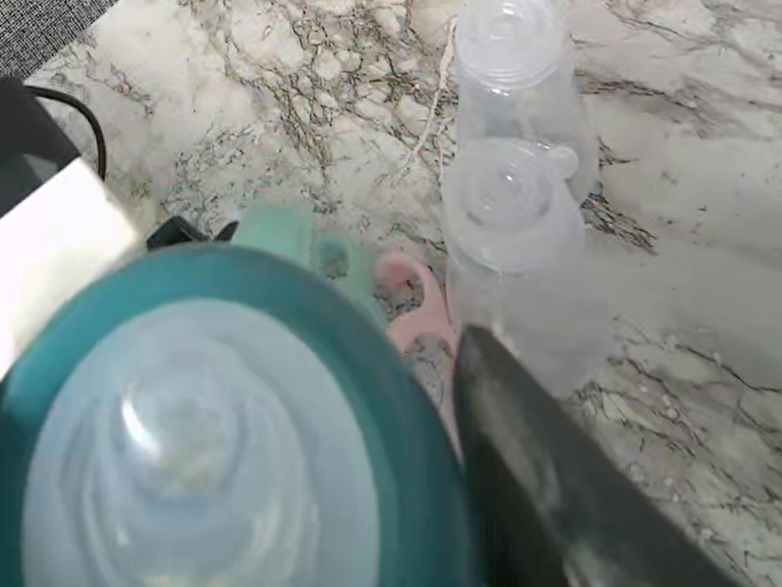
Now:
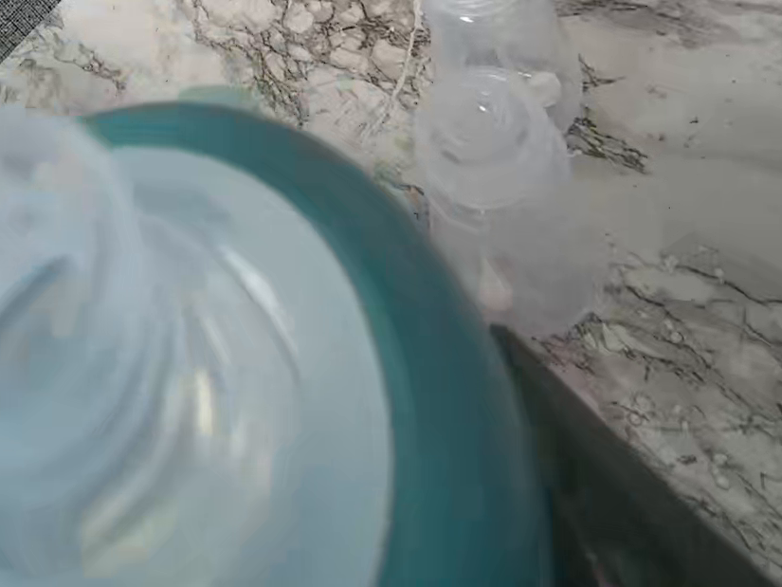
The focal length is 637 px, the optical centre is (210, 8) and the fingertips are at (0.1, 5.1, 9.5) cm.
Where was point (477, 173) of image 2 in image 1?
[499, 237]
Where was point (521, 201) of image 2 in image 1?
[538, 268]
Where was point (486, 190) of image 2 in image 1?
[506, 254]
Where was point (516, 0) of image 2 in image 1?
[545, 78]
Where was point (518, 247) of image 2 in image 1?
[529, 311]
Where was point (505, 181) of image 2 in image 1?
[524, 248]
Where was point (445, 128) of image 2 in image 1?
[472, 192]
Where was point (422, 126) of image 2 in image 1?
[449, 188]
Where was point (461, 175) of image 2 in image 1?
[483, 238]
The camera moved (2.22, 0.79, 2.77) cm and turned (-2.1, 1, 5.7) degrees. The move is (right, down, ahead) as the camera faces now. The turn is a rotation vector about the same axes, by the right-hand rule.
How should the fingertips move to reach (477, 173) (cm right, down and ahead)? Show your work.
Same point in image 1: (499, 237)
Lens distortion: small
Without the rotation = (499, 237) rotated by (2.1, -1, -5.7) degrees = (502, 181)
Parallax in x = 502 - 477 = 25 px
Pixels from centre = 502 - 210 = 292 px
Depth = (focal length * move right - pixels from centre * move ahead) / parallax = (637 * 2.22 - 292 * 2.77) / 25 = (1414.14 - 808.84) / 25 = 605.3 / 25 = 24.2 cm
Right of the camera ~ 10.2 cm
Down from the camera ~ 5.8 cm
Offset = (right, down, depth) - fingertips = (10.2, 5.8, 24.2) - (0.1, 5.1, 9.5) = (10.1, 0.7, 14.7) cm
Between the fingers? no
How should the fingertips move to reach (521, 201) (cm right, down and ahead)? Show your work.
Same point in image 1: (538, 268)
Lens distortion: small
Without the rotation = (538, 268) rotated by (2.1, -1, -5.7) degrees = (542, 207)
Parallax in x = 542 - 521 = 21 px
Pixels from centre = 542 - 210 = 332 px
Depth = (focal length * move right - pixels from centre * move ahead) / parallax = (637 * 2.22 - 332 * 2.77) / 21 = (1414.14 - 919.64) / 21 = 494.5 / 21 = 23.5 cm
Right of the camera ~ 11.5 cm
Down from the camera ~ 6.7 cm
Offset = (right, down, depth) - fingertips = (11.5, 6.7, 23.5) - (0.1, 5.1, 9.5) = (11.4, 1.6, 14.0) cm
Between the fingers? no
